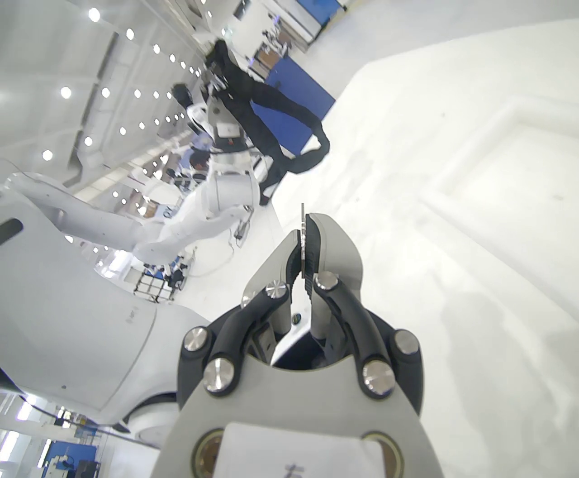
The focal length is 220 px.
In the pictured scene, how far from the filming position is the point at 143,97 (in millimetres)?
4857

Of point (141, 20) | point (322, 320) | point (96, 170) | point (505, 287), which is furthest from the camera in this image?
point (96, 170)

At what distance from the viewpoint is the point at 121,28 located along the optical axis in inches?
132.86

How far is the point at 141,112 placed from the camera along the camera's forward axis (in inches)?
197.78

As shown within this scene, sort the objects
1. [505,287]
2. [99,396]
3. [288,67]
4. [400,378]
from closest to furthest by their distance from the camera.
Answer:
[400,378] < [505,287] < [99,396] < [288,67]

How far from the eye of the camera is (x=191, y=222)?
458 millimetres

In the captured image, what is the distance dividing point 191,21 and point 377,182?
6888mm

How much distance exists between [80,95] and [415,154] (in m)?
5.478

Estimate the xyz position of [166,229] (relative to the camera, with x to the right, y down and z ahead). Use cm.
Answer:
(-30.4, -0.4, 49.7)

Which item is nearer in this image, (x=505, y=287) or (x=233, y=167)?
(x=505, y=287)

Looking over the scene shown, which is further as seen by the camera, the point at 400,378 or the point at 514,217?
the point at 514,217

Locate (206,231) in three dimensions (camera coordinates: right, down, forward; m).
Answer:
(-0.198, 0.000, 0.473)

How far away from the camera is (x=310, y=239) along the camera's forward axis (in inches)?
4.55

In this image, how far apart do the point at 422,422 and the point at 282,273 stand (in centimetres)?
23.4

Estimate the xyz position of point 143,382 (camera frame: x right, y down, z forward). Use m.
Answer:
(-0.255, 0.249, 0.335)

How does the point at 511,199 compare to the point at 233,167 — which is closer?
the point at 511,199

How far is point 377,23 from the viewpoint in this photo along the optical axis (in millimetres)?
2531

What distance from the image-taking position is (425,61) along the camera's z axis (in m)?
0.463

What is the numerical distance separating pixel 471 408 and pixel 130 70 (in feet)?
21.241

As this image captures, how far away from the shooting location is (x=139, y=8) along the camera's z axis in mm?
3470

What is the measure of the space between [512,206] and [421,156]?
0.168m

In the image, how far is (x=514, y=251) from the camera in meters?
0.210

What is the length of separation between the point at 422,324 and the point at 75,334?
0.493 m
